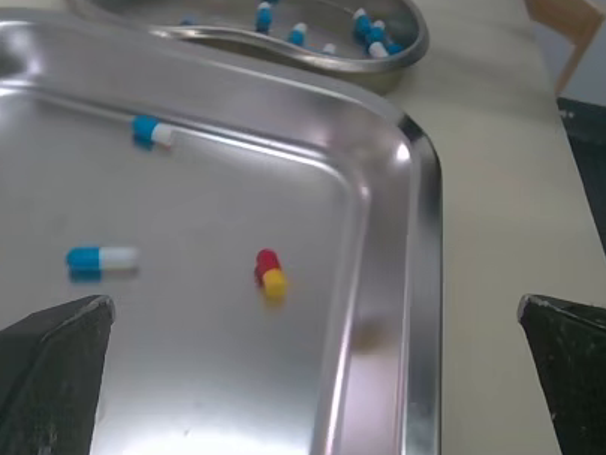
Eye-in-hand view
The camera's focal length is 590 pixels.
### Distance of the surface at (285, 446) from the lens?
16.3cm from the camera.

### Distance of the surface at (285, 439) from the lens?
16.5cm from the camera.

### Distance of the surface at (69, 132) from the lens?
24.1cm from the camera.

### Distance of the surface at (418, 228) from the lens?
19.9cm from the camera.

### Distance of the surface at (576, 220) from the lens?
26.2cm from the camera.

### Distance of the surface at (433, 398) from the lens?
15.3cm from the camera.

